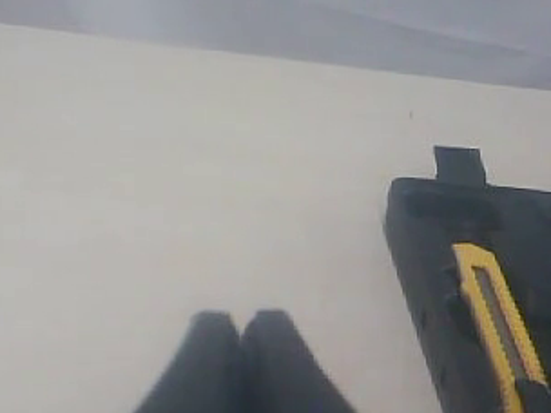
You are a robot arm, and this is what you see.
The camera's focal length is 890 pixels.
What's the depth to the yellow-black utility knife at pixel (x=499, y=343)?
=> 0.393 m
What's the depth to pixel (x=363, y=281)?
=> 0.459 m
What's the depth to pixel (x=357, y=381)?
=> 0.399 m
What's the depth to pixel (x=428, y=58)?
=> 1.159 m
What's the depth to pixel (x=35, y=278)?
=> 0.415 m
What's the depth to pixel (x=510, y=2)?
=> 1.135 m
